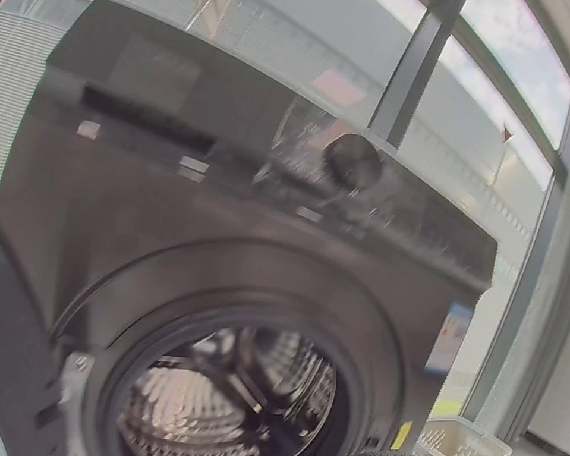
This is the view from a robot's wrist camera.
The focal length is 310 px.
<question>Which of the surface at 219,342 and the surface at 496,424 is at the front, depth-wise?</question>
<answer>the surface at 219,342</answer>
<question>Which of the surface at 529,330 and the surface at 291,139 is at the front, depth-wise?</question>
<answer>the surface at 291,139</answer>
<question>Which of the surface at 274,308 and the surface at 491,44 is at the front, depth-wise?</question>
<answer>the surface at 274,308</answer>
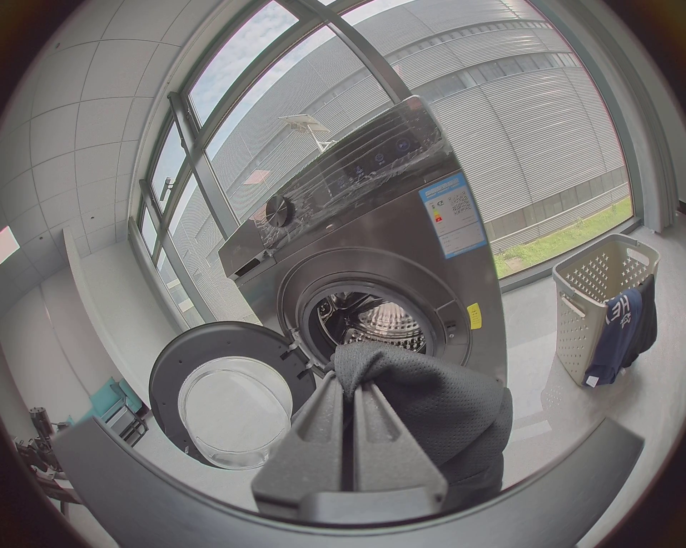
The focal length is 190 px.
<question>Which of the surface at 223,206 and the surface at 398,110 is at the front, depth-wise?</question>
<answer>the surface at 398,110</answer>
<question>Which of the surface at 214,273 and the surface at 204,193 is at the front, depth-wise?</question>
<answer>the surface at 204,193</answer>
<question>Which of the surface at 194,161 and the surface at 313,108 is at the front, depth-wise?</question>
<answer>the surface at 313,108</answer>
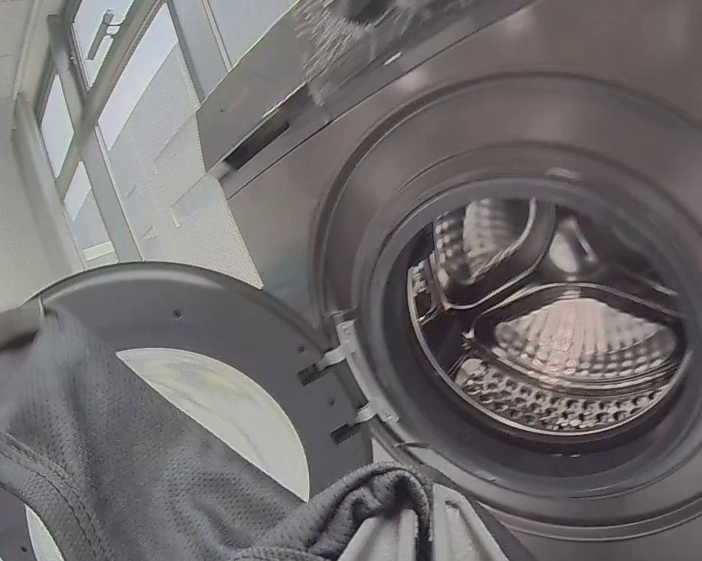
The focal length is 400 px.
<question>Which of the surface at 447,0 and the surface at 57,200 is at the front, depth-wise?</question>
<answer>the surface at 447,0</answer>
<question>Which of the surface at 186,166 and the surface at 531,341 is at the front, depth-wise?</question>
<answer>the surface at 531,341</answer>
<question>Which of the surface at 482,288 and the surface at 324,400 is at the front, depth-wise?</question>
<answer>the surface at 324,400</answer>
